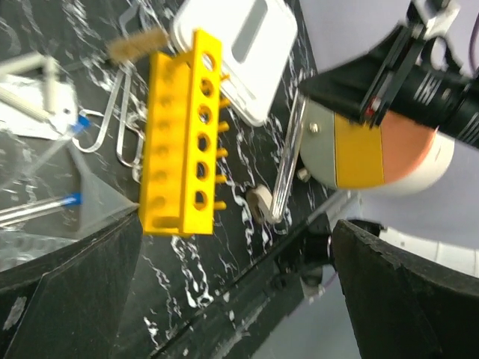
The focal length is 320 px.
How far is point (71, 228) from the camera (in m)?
0.329
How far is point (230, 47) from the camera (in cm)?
51.5
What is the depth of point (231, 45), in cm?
51.5
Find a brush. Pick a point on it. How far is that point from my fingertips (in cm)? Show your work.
Where the fingertips would meet: at (233, 221), depth ≈ 14.9 cm
Brush: at (131, 48), depth ≈ 37.8 cm
Forward = object depth − fingertip depth = 37.8 − 14.9 = 22.9 cm
Right of the fingertips ≈ -12.4 cm
Down from the fingertips ≈ -17.6 cm
Straight-line distance = √(forward² + right² + down²) = √(22.9² + (-12.4)² + (-17.6)²) = 31.4 cm
